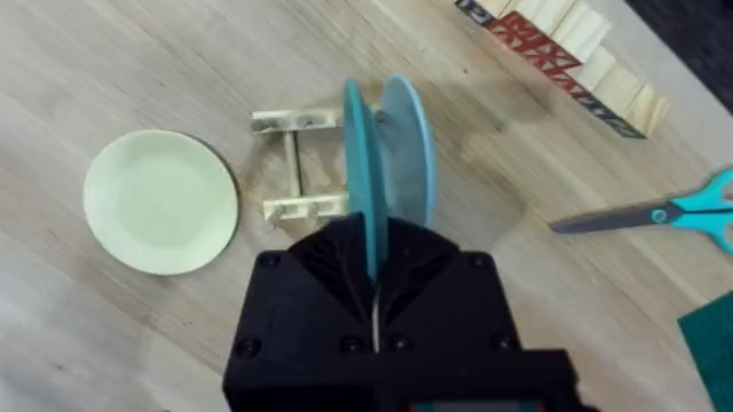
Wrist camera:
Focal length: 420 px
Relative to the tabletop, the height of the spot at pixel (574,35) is 5.9 centimeters.
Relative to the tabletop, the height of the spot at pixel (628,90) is 2.9 centimeters.
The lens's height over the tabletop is 33.8 centimeters.
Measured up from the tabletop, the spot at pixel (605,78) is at 2.9 centimeters.
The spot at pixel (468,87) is 0.0 centimeters above the tabletop.
